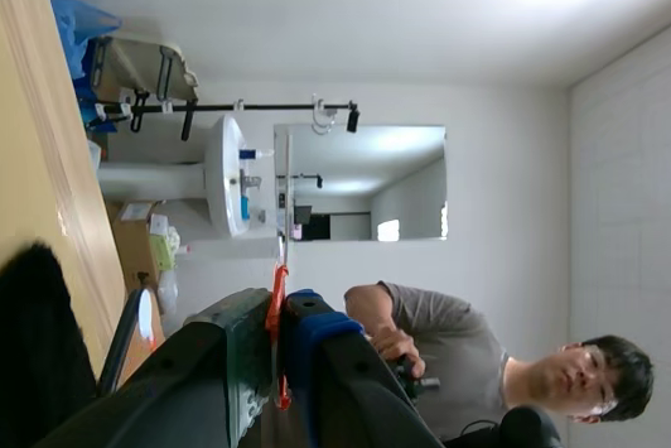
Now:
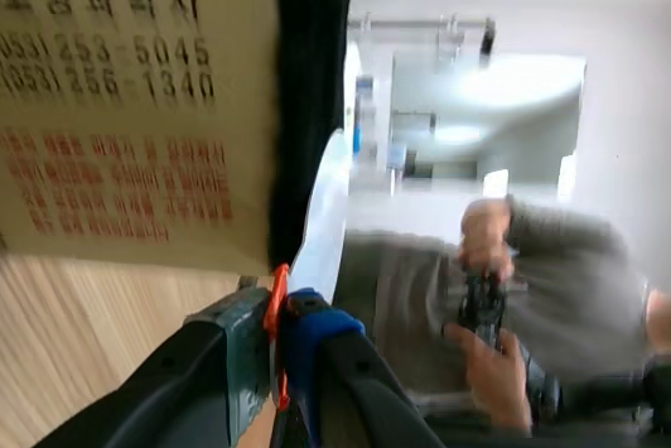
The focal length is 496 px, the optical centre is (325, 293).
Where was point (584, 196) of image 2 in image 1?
[460, 251]
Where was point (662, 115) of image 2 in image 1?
[514, 172]
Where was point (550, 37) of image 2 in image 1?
[412, 107]
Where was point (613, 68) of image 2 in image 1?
[469, 134]
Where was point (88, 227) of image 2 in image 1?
out of view
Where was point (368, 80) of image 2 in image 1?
[251, 151]
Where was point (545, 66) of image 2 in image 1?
[411, 133]
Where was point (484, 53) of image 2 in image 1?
[351, 131]
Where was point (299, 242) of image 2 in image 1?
out of view
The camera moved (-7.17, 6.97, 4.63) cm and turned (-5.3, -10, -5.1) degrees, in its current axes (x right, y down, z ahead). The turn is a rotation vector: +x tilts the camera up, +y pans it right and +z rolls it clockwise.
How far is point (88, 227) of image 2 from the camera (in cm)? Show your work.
Match in image 1: out of view, so can't triangulate
Depth ≈ 15.4 cm
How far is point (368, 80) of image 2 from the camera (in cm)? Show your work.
Match in image 1: (251, 151)
Lens distortion: small
Corrected for the turn = (251, 151) rotated by (5.3, 10, 5.1) degrees = (352, 99)
Disparity in y = 99 − 80 = 19 px
Pixels from centre = 99 − 293 = -194 px
Depth = (focal length × move down − pixels from centre × move ahead) / disparity = (496 × 6.97 − (-194) × 4.63) / 19 = (3457.12 − (-898.22)) / 19 = 4355.34 / 19 = 229.2 cm
